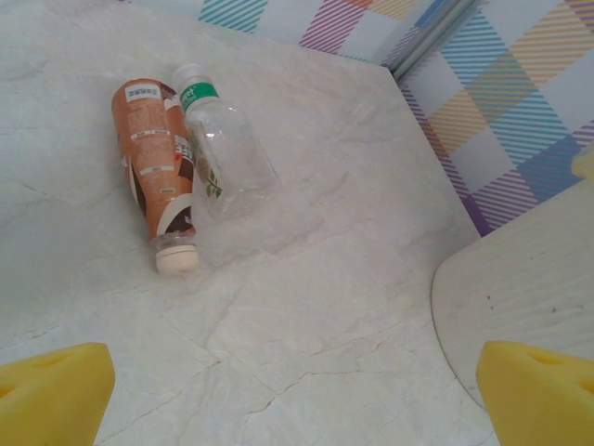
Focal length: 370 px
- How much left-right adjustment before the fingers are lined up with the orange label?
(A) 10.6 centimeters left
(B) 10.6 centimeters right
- A
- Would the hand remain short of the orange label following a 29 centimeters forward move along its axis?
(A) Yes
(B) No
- B
